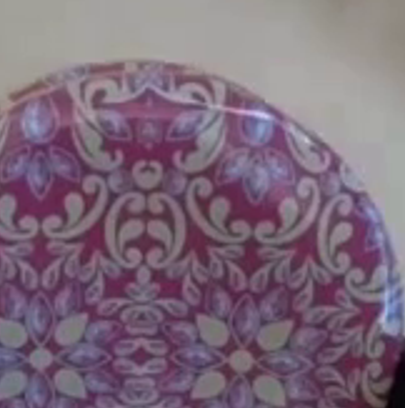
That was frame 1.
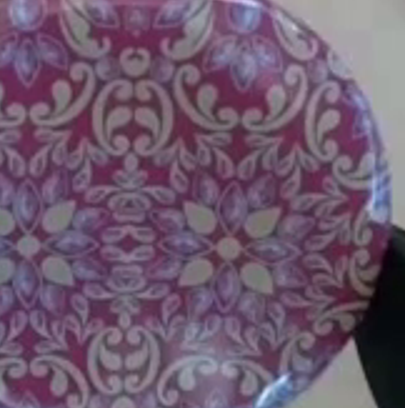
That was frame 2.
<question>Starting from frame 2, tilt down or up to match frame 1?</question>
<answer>Up</answer>
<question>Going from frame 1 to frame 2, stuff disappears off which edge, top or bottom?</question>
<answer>Top</answer>
